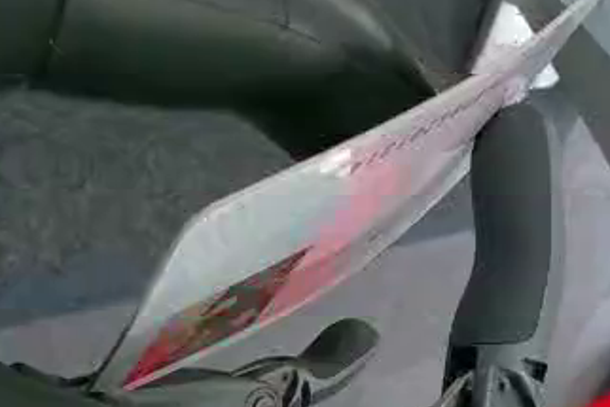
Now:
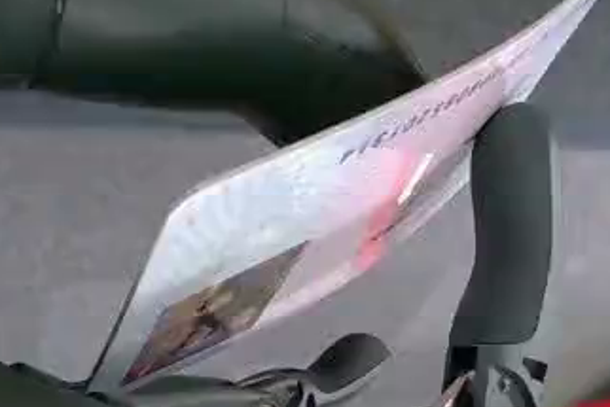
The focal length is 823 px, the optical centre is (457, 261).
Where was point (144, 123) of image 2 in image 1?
[17, 319]
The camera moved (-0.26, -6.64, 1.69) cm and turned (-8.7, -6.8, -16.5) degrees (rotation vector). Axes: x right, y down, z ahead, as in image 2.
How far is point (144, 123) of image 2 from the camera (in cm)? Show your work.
Same point in image 1: (17, 319)
Lens distortion: small
Corrected for the turn = (17, 319) rotated by (8.7, 6.8, 16.5) degrees = (149, 87)
Disparity in y = 87 - 123 = -36 px
Pixels from centre = 87 - 261 = -174 px
Depth = (focal length * move down - pixels from centre * move ahead) / disparity = (823 * (-6.64) - (-174) * 1.69) / (-36) = (-5464.72 - (-294.06)) / (-36) = -5170.66 / (-36) = 143.6 cm
